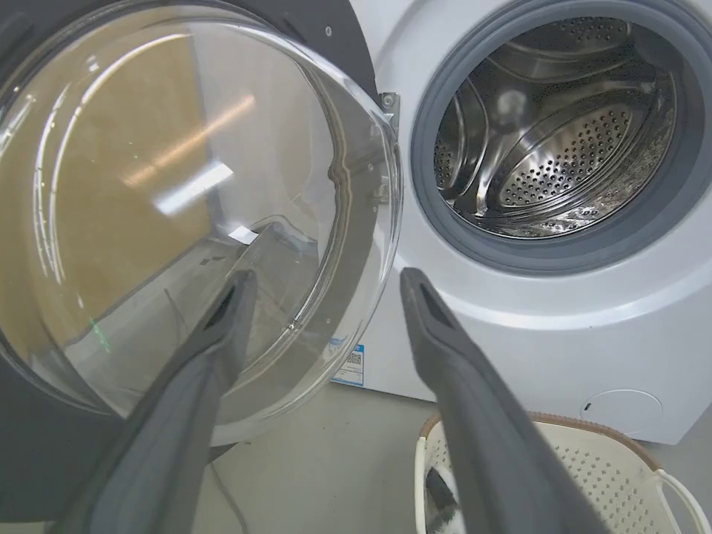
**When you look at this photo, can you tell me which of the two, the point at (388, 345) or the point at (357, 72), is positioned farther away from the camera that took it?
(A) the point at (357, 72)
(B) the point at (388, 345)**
B

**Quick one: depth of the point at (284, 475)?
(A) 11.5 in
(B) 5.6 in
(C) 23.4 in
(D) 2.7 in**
C

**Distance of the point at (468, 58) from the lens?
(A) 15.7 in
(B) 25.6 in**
A

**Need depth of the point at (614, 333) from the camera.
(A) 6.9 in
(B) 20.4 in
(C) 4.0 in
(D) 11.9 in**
B

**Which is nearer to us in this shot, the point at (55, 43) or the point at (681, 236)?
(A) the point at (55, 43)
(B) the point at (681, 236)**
A

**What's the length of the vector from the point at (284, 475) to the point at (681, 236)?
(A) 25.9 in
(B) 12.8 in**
A

